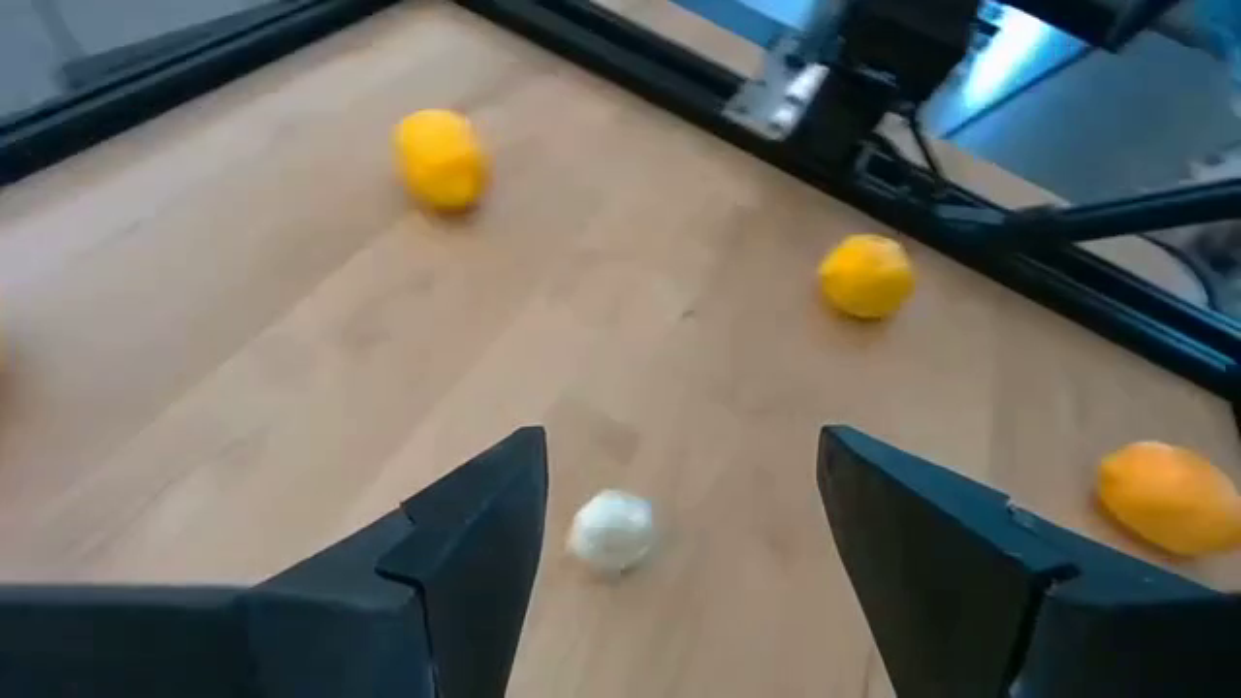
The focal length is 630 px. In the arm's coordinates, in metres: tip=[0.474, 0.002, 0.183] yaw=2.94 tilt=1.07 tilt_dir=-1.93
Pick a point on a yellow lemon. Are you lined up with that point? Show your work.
Yellow lemon: pixel (863, 268)
Where the gripper would land if lowered straight down: (528, 694)
Gap right in the image ≈ 0.177 m
Gap up in the image ≈ 0.236 m
Image right, in the arm's axes = (cos(yaw), sin(yaw)) = (cos(2.94), sin(2.94)) = (-0.980, 0.200)
Image up, in the arm's axes = (-sin(yaw), cos(yaw)) = (-0.200, -0.980)
Move = gap right × image right + gap up × image up = 0.177 × (-0.980, 0.200) + 0.236 × (-0.200, -0.980) = (-0.221, -0.196) m
Target = tip + move = (0.474, 0.002) + (-0.221, -0.196) = (0.253, -0.194) m
Length of the move = √((-0.221)² + (-0.196)²) = 0.295 m
Lined up (within 0.02 m)? 0.295 ≥ 0.02, so no
